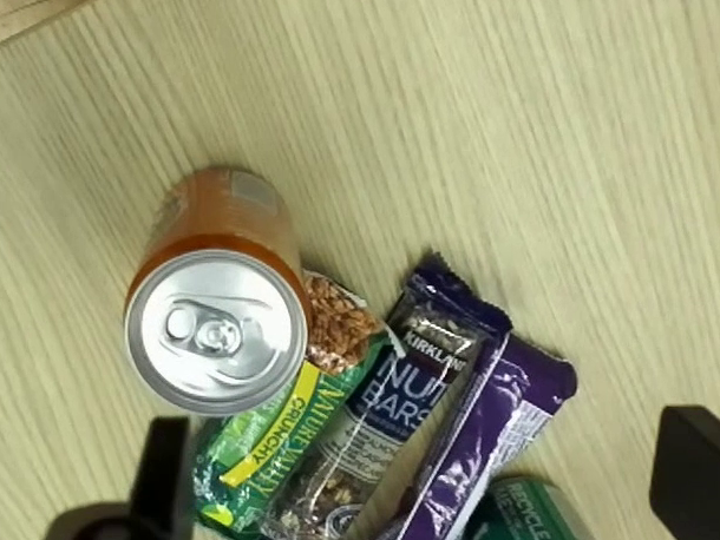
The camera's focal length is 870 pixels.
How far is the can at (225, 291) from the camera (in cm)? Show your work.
Real size ~ 5.1 cm
Edge pixels: (129, 291), (303, 291)
Size in the image = 303 - 129 = 174 px
Depth = focal length * real size / size in the image = 870 * 5.1 / 174 = 25.5 cm
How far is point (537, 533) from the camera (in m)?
0.354
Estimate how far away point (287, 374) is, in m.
0.263
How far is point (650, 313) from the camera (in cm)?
36.2
